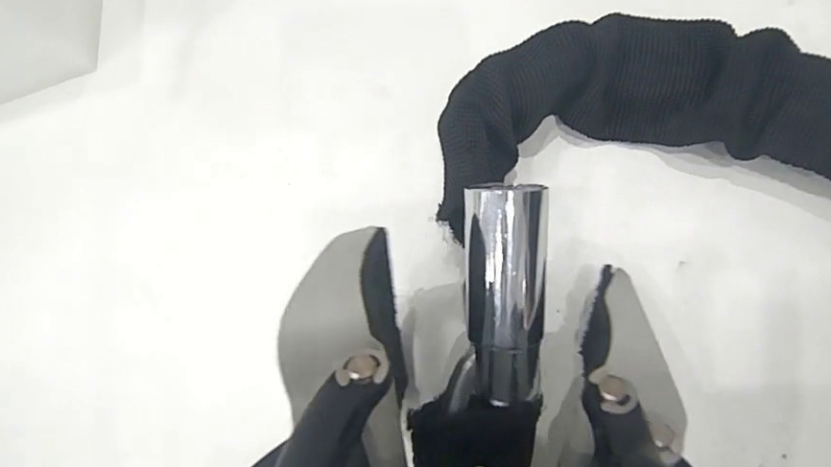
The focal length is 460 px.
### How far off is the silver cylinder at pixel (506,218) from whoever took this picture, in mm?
102 millimeters.

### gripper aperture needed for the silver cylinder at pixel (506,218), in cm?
1.8 centimeters.

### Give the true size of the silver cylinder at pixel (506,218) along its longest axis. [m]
0.048 meters.

